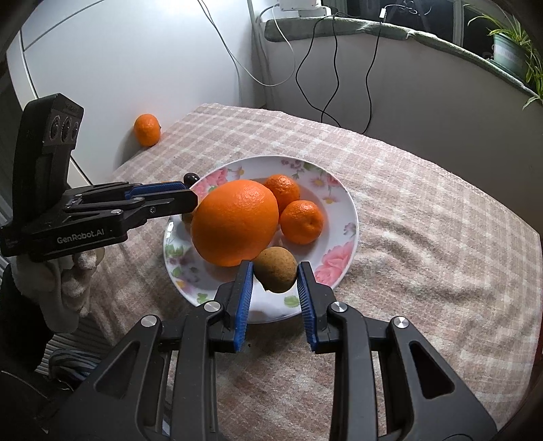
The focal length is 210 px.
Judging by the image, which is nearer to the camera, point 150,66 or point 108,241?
point 108,241

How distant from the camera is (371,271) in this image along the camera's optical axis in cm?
16.7

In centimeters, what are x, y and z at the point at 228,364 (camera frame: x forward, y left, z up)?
(13.2, 3.5, -12.0)

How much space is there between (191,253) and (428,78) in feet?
1.909

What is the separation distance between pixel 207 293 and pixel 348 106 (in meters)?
0.582

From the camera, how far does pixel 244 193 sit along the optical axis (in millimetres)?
153

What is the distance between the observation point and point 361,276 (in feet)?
0.545

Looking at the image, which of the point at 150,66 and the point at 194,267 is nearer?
the point at 194,267

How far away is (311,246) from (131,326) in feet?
0.656

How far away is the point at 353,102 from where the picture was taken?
0.493m

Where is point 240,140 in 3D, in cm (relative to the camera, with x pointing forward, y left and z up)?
(32.4, 5.3, 12.1)

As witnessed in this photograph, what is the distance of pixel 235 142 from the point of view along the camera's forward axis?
32.1 centimetres

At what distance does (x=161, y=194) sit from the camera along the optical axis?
0.462ft

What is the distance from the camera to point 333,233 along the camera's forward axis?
0.173 metres

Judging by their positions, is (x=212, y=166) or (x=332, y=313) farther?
(x=212, y=166)

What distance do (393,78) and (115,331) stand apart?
69.3 cm

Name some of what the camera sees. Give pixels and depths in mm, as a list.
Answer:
- white flower-print plate [340,271]: 141 mm
- small round brown fruit [275,274]: 110 mm
- big orange [234,222]: 142 mm
- lone mandarin [147,129]: 348 mm

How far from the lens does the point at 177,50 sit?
1.145 feet
